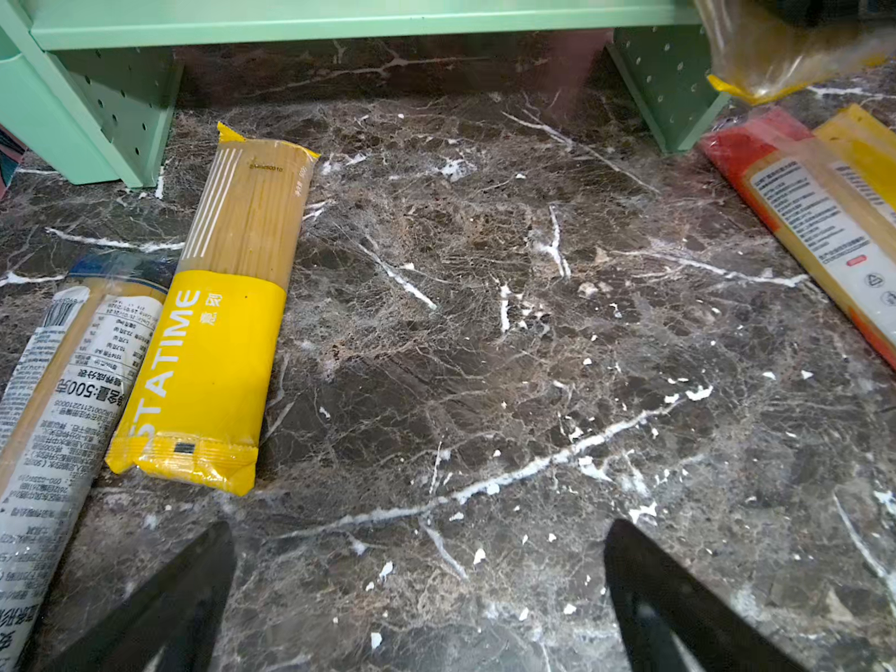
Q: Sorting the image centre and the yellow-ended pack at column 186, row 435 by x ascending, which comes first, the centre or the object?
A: The object
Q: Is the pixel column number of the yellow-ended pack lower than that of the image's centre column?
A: Yes
